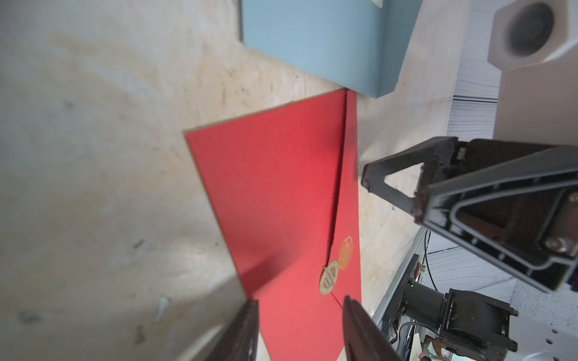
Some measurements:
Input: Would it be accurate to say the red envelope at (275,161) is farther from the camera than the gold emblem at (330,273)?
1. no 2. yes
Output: 1
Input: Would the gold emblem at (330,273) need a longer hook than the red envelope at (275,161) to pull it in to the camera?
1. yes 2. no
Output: 1
